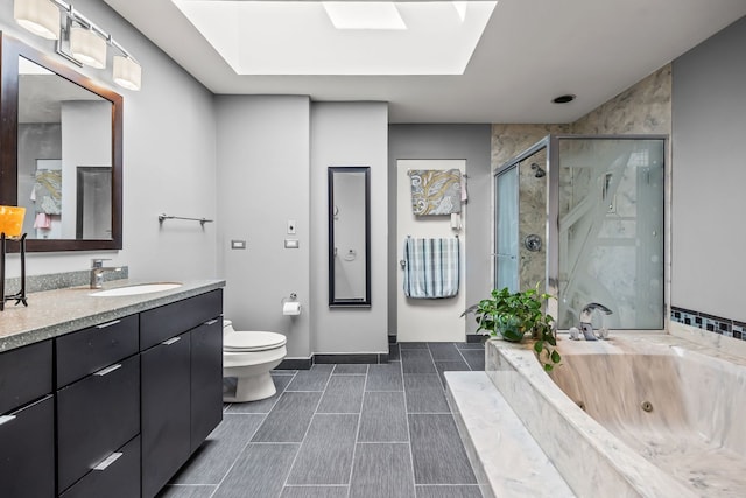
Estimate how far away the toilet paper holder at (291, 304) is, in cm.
302.7
